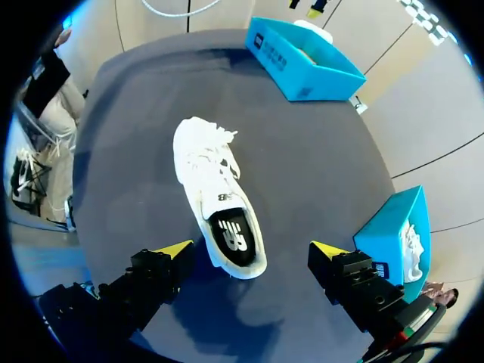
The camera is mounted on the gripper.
The side of the image the box seen at (308,68) must move toward to reach the dark insole is the left.
With respect to the box seen at (308,68), the white shoe is positioned to the left in the frame.
Vertical direction of the box seen at (308,68) from the white shoe in the frame: up
The way the box seen at (308,68) must go, vertically in the frame, to land at the dark insole is down.
